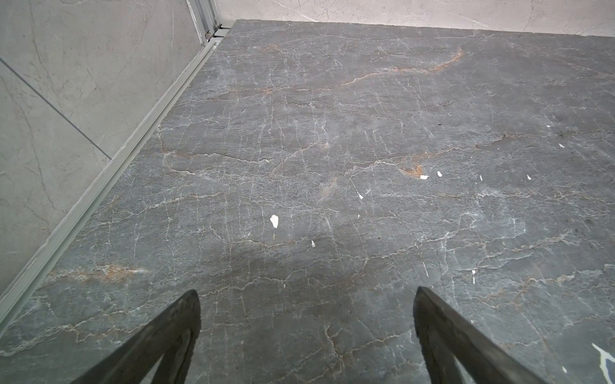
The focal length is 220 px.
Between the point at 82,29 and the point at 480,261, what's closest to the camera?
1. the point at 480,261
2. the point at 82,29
1.
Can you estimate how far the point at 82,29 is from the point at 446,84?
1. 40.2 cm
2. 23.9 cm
1.
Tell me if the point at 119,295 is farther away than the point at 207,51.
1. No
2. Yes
1.
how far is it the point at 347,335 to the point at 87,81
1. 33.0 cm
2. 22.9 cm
1.
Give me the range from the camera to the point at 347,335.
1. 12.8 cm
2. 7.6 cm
1.
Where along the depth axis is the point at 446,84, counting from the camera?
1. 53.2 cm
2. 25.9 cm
2.
